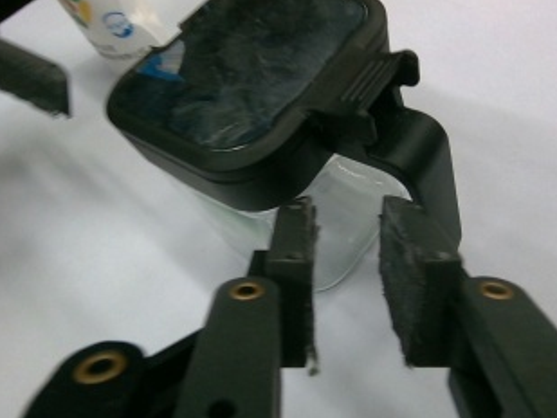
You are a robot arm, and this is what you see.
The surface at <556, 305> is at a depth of 12.8 cm.
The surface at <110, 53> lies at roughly 29.0 cm from the camera.
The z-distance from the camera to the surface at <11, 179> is 28.2 cm.
